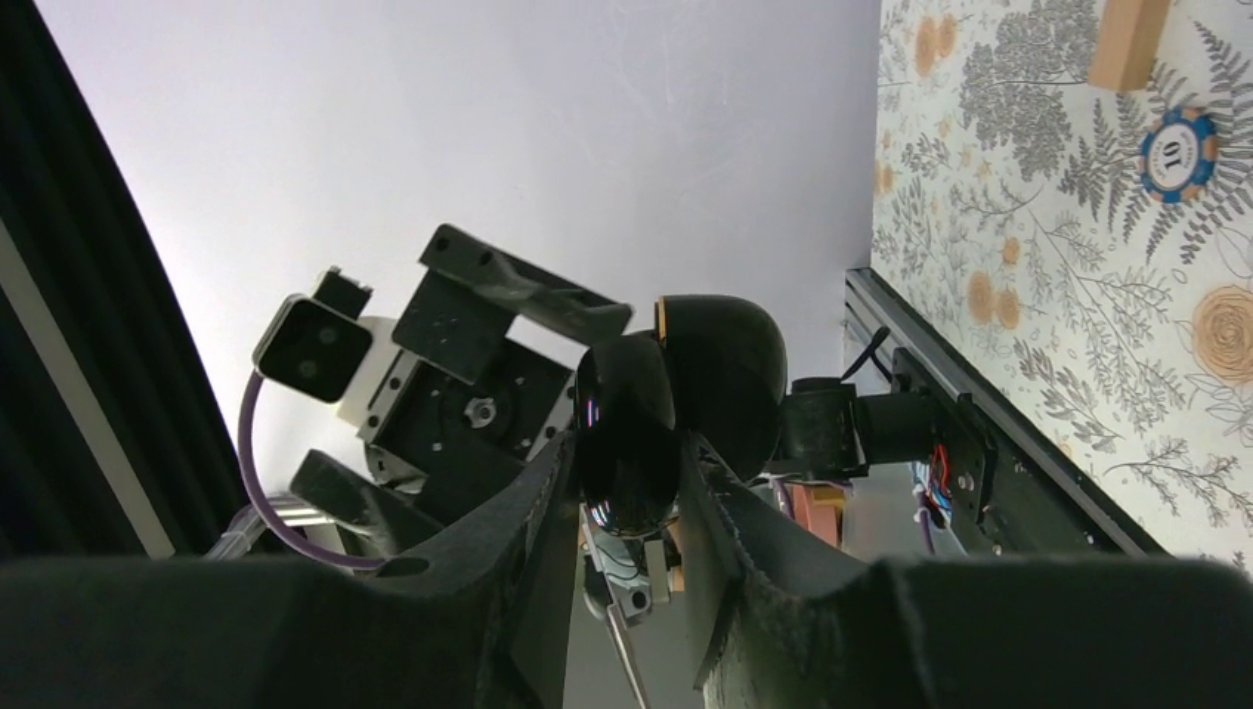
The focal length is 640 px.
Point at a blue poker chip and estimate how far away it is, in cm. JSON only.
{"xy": [1181, 141], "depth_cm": 27.1}
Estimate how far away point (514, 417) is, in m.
0.297
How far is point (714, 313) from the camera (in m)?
0.143
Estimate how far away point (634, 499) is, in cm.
12.8
